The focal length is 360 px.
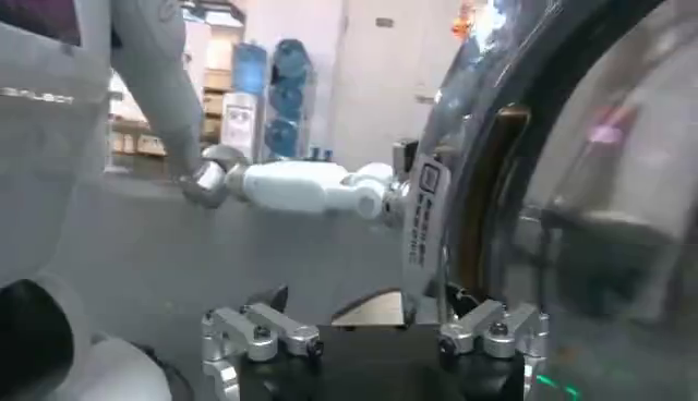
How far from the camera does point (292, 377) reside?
0.388 feet

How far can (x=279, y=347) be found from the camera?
0.131 meters

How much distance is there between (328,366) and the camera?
0.399ft

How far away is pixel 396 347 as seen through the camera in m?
0.132

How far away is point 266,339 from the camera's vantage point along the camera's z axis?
126mm

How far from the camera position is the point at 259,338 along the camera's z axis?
0.412 feet

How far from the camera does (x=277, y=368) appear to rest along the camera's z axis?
0.118 metres

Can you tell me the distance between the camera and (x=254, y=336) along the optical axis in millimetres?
127
